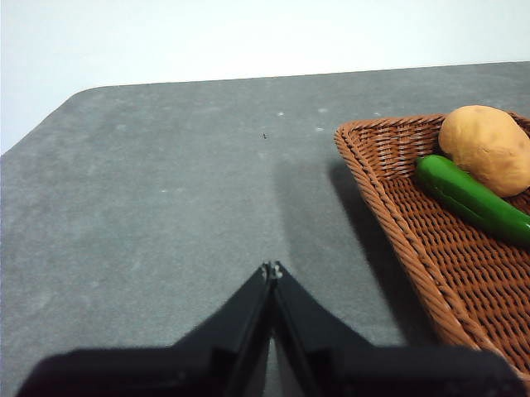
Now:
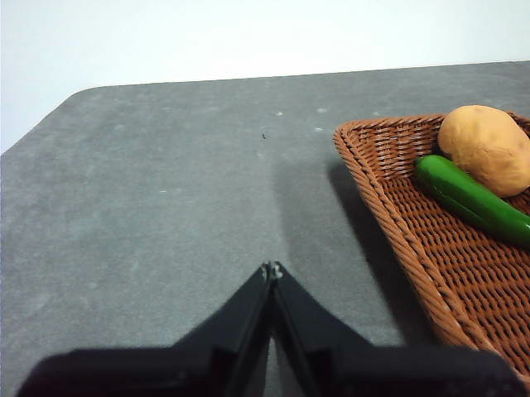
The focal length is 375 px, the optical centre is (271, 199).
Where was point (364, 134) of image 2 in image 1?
[365, 134]
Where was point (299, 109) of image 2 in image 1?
[300, 109]
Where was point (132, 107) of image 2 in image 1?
[133, 107]
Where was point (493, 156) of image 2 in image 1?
[494, 156]
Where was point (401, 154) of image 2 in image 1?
[401, 154]
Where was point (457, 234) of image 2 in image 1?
[457, 233]
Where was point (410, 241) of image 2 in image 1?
[410, 241]
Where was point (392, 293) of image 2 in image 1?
[392, 292]
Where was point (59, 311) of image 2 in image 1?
[61, 310]
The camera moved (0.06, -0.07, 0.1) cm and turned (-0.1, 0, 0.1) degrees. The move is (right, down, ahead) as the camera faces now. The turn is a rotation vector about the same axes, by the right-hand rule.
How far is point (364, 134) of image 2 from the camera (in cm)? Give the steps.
Match in image 1: (365, 134)
Lens distortion: small
Without the rotation = (365, 134) rotated by (0.1, 0, -0.1) degrees = (365, 133)
Disparity in x = 365 − 364 = 1 px, too small to triangulate
Depth ≈ 37.4 cm
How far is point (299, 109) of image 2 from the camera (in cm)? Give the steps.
Match in image 1: (300, 109)
Lens distortion: small
Without the rotation = (300, 109) rotated by (0.1, 0, -0.1) degrees = (300, 108)
Disparity in x = 300 − 299 = 1 px, too small to triangulate
Depth ≈ 59.0 cm
